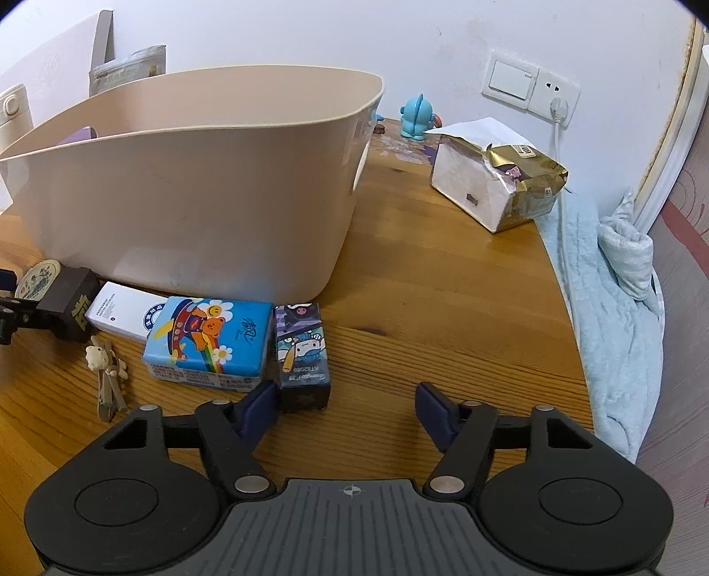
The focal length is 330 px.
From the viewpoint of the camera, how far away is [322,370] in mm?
150

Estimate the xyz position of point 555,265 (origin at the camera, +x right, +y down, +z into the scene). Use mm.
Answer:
(264, -60, 372)

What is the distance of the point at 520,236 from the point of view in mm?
303

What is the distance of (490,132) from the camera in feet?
1.062

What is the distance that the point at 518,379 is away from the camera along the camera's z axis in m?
0.188

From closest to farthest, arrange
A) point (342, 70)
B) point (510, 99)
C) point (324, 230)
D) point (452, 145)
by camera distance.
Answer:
point (324, 230) < point (342, 70) < point (452, 145) < point (510, 99)

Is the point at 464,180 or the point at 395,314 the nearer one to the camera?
the point at 395,314

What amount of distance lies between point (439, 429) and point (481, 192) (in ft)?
0.845

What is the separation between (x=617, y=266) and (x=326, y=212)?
1.530ft

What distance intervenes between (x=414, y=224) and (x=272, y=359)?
0.181 m

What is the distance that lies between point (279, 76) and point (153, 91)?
15.1cm

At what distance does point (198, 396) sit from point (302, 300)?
8.1cm

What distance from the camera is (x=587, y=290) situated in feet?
1.164

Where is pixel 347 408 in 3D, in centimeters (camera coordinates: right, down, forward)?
(-0.3, 5.0, 16.6)

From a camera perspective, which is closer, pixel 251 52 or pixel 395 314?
pixel 395 314

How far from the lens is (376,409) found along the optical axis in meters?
0.167

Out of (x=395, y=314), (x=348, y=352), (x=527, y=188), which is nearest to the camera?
(x=348, y=352)

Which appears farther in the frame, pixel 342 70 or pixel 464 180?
pixel 464 180

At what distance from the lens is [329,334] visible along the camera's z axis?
19.6 cm

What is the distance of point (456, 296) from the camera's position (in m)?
0.231

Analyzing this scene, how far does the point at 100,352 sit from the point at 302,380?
0.389 ft

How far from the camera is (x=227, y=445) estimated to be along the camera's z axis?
0.230 feet

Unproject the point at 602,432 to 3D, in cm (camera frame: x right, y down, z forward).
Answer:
(27.8, 13.6, 27.2)
